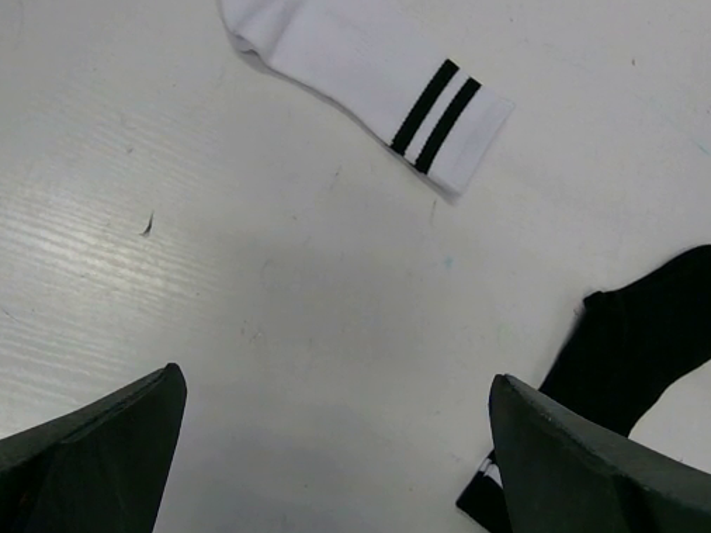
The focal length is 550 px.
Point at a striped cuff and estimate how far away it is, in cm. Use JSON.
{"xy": [448, 131], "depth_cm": 33.5}
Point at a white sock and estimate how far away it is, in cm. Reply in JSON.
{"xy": [326, 33], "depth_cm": 31.1}
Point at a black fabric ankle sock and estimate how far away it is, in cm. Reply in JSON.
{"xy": [645, 335], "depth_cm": 38.6}
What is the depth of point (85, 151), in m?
0.272
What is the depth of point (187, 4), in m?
0.291
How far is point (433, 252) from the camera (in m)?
0.339
